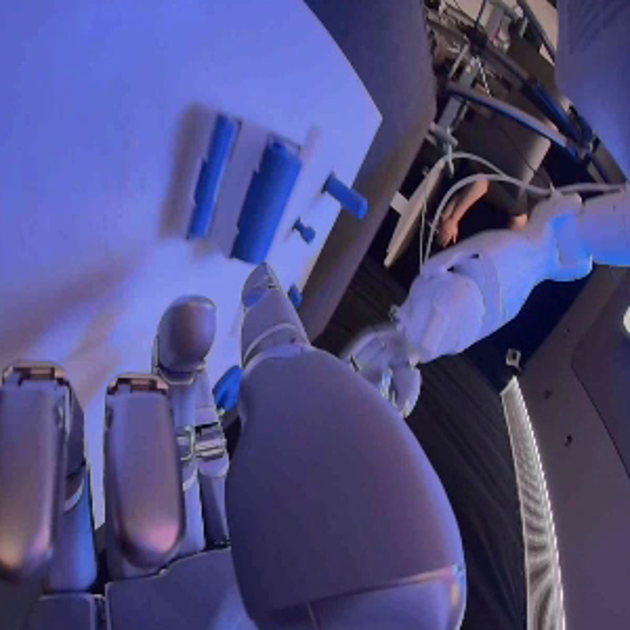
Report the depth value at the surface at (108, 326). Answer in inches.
4.8 in
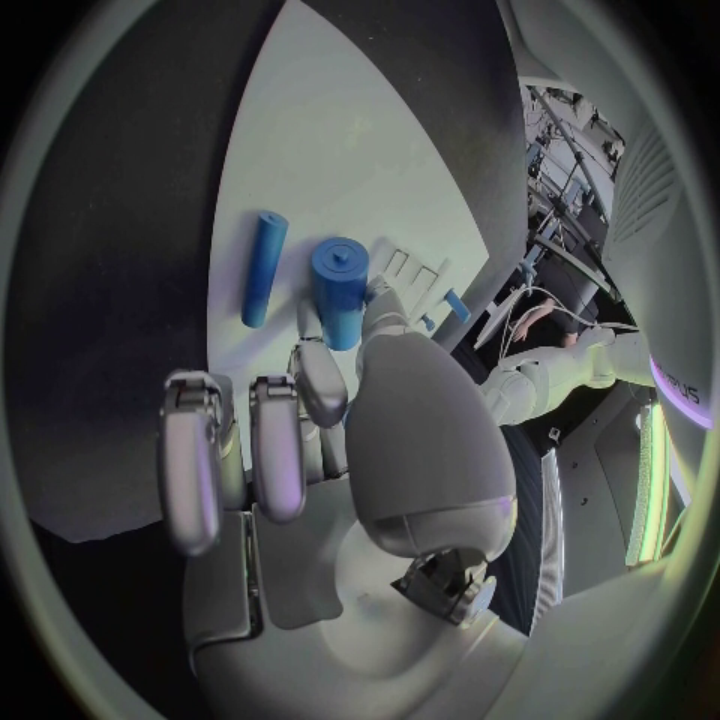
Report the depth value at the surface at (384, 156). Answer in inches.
3.7 in
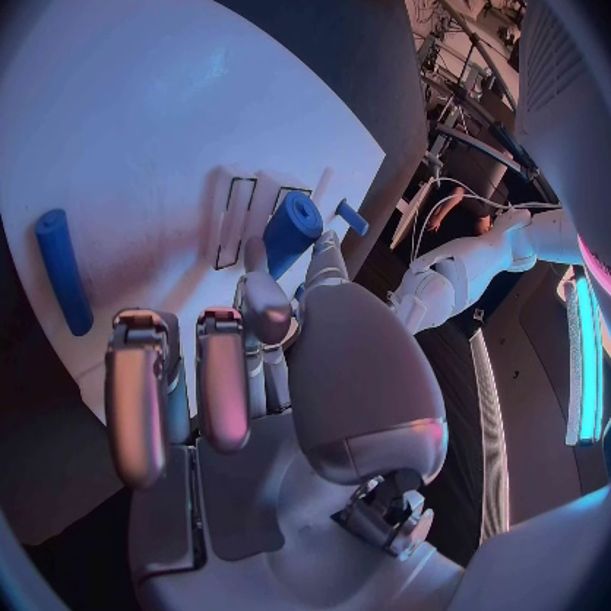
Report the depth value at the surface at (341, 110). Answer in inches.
5.5 in
